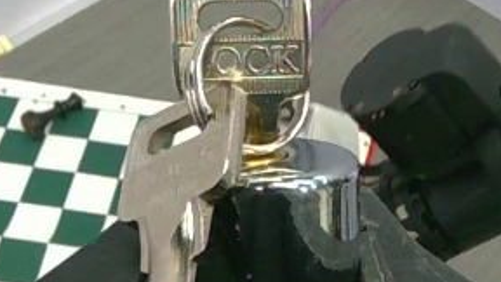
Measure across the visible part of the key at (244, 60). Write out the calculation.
Physical span ≈ 1.7 cm
Edge pixels: (174, 60), (308, 60)
Span in pixels = 308 − 174 = 134 px
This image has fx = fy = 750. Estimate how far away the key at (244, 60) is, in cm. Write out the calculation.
Depth = focal length × physical span / span in pixels = 750 × 1.7 / 134 = 9.5 cm
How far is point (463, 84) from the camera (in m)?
0.34
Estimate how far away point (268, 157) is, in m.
0.10
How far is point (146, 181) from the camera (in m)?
0.10
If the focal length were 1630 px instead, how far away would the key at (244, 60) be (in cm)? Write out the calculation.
Depth = focal length × physical span / span in pixels = 1630 × 1.7 / 134 = 20.7 cm
